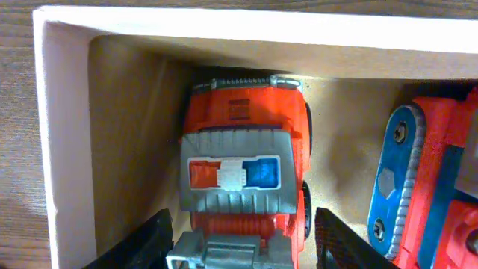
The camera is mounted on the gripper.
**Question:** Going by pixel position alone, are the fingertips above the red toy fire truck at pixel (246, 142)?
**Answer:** no

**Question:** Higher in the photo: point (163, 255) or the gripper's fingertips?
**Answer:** the gripper's fingertips

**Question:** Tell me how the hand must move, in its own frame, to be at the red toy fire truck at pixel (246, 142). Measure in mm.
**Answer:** 3 mm right, 36 mm up, 1 mm back

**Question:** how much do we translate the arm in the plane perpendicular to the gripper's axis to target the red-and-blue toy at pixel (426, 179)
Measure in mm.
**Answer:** 81 mm right, 11 mm up

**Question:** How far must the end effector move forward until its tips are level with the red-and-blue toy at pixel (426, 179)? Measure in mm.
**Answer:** about 14 mm

